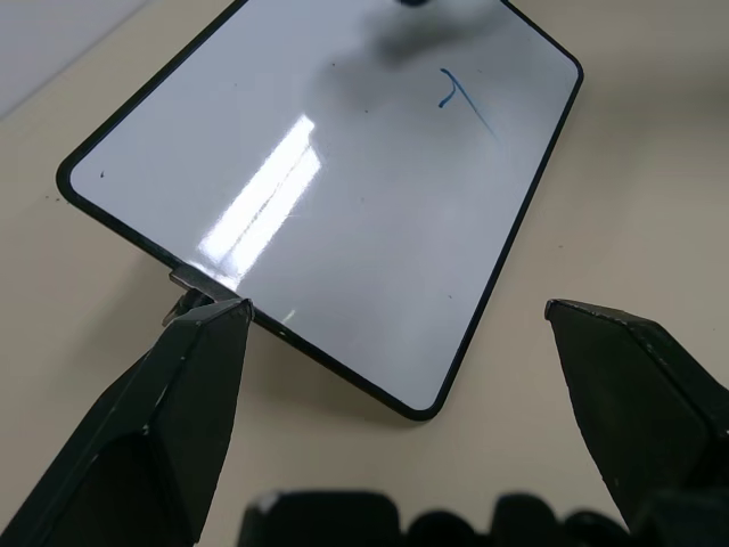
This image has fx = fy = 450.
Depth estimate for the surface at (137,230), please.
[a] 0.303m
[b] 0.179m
b
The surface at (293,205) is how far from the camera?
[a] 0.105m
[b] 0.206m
b
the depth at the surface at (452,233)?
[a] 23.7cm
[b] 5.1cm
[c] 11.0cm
a
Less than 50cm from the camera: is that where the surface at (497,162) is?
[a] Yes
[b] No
a
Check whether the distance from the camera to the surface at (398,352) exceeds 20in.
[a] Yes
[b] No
b
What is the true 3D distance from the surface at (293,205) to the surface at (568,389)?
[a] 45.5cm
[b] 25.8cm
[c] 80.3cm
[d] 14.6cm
d
